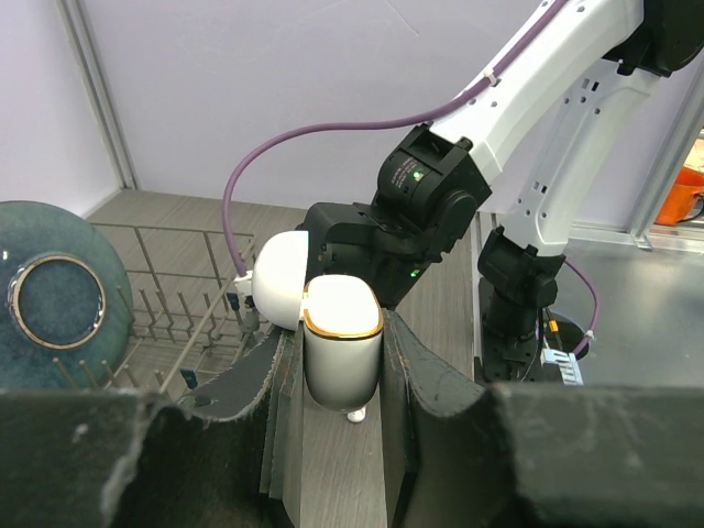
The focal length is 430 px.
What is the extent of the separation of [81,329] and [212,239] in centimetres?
33.3

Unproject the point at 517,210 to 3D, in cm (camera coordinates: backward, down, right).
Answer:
(-47.0, -6.1, 17.9)

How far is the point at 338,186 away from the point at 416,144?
0.50m

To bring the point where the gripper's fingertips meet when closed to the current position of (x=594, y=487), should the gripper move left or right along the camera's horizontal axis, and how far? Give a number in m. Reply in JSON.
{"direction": "right", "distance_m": 0.020}

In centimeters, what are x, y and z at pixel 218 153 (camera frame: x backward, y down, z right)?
(-85.3, -22.3, -26.7)

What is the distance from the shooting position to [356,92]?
0.73 m

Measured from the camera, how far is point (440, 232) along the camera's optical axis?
338mm

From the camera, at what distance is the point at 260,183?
0.87 metres

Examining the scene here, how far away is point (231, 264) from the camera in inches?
27.03

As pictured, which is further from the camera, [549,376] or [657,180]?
[657,180]

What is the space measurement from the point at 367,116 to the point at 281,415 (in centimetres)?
73.3

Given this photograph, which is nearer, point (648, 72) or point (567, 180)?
point (648, 72)

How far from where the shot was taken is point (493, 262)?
1.627 feet

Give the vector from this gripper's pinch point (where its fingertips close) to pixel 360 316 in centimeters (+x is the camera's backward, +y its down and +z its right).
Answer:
(3.3, -0.5, 0.5)

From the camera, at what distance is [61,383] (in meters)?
0.41

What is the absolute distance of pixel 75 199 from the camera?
808 millimetres

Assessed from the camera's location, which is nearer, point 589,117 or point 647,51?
point 647,51

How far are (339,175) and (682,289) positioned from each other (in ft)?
1.95

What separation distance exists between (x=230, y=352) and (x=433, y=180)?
0.35 metres

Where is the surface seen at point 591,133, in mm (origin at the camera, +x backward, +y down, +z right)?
(-391, -121, 218)

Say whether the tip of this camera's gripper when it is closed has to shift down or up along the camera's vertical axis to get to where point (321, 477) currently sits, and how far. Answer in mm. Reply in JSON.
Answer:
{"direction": "down", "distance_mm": 188}

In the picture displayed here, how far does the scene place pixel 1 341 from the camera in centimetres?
36.5

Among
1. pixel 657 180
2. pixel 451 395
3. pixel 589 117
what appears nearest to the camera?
pixel 451 395

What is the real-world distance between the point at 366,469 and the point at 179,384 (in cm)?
23.5

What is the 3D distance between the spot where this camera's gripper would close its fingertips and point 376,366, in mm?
33

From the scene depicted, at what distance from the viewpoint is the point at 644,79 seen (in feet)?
1.20

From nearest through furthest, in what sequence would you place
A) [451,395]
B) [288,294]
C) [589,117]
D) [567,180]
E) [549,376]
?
[451,395] < [288,294] < [589,117] < [567,180] < [549,376]
